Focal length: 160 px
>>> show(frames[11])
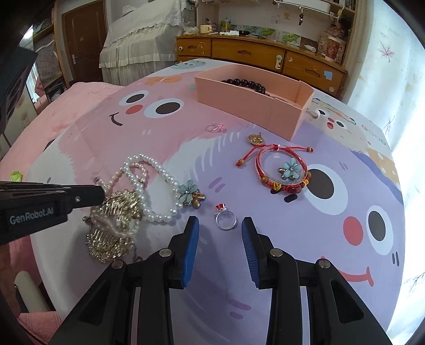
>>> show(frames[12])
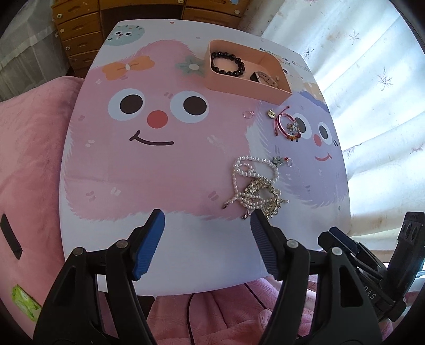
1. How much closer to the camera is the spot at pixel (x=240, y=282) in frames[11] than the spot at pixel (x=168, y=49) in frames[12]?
19.1 centimetres
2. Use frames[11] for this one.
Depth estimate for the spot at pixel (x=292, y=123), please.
17.4 centimetres
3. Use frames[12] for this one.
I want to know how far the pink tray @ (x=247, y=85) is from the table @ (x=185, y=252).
30.3 centimetres
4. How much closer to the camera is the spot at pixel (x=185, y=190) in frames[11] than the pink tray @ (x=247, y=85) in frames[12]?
12.7 centimetres
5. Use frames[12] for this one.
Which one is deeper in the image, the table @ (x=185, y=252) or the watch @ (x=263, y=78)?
the watch
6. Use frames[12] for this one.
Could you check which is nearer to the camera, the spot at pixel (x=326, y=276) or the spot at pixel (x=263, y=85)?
the spot at pixel (x=326, y=276)
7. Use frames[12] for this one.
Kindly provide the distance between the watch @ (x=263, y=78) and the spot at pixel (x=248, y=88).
9.3 centimetres
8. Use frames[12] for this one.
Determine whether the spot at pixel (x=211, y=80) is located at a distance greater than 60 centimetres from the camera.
no
